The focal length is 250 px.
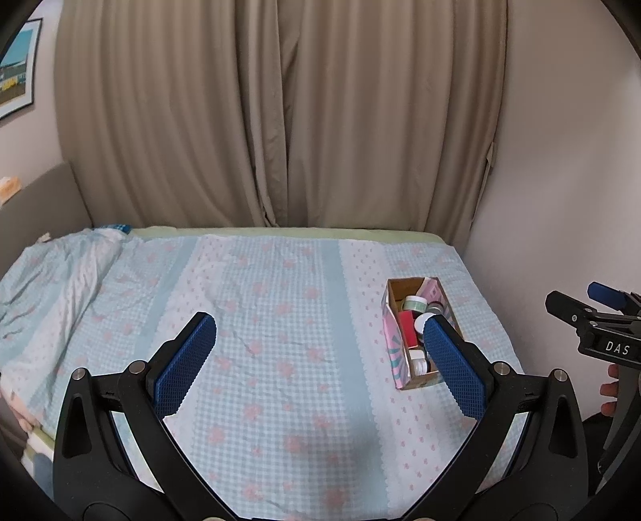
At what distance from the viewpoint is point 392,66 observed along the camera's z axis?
27.56 inches

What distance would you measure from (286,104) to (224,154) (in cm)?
32.2

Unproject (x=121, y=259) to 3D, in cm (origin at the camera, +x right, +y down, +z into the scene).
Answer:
(-88.5, 4.7, 84.1)

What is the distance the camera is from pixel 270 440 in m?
0.428

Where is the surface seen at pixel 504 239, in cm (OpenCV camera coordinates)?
(76.8, -3.8, 81.8)

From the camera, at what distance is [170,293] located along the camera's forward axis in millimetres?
741

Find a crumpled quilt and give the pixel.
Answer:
[60,277]

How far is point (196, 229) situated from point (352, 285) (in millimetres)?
749

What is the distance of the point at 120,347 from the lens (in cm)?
54.0

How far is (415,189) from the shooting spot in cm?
102.1

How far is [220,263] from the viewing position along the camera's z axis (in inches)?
34.60

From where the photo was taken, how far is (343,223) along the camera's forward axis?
3.534 ft

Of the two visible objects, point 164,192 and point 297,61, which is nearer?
point 297,61

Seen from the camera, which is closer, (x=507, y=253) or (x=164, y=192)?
(x=507, y=253)

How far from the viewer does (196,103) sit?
2.519 ft

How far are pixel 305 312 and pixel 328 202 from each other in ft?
1.638

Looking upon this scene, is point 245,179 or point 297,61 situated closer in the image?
point 297,61

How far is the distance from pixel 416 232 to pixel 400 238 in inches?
4.42
